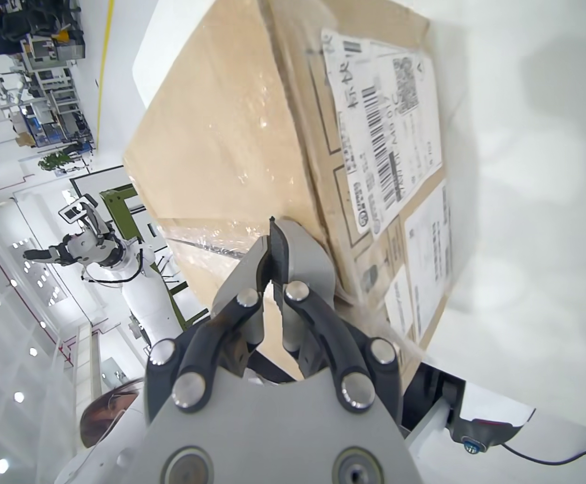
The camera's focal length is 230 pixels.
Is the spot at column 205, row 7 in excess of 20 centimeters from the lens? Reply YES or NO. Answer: YES.
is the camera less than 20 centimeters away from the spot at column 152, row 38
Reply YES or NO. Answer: NO.
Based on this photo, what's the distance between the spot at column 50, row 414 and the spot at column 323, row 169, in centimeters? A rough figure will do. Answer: Around 651 centimeters.
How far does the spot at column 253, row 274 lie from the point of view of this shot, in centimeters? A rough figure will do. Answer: Around 9 centimeters.
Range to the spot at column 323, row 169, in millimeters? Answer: Around 92 millimeters.
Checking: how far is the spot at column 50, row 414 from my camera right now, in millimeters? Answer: Around 3534 millimeters.
